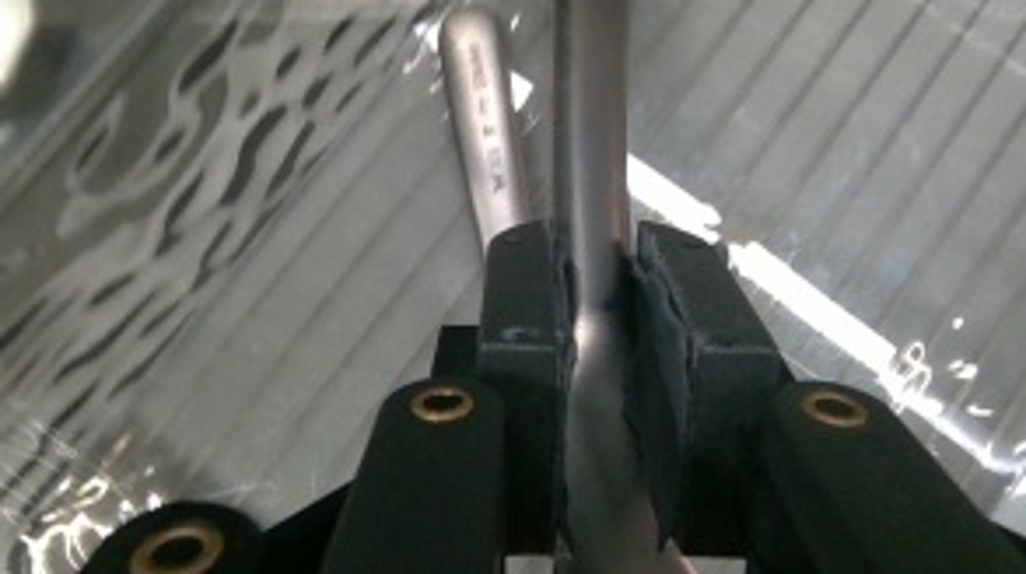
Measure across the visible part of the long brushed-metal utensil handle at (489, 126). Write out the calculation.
Physical size ~ 1.2 cm
Edge pixels: (456, 132), (515, 122)
Size in pixels = sqrt((515 - 456)**2 + (132 - 122)**2) = 60 px
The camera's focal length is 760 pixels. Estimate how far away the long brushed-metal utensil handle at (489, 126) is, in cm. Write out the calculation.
Depth = focal length * physical size / size in pixels = 760 * 1.2 / 60 = 15.2 cm
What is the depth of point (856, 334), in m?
0.15
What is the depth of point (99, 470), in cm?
14.4
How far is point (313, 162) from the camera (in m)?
0.15
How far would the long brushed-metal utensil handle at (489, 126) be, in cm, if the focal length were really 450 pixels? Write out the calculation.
Depth = focal length * physical size / size in pixels = 450 * 1.2 / 60 = 9.0 cm
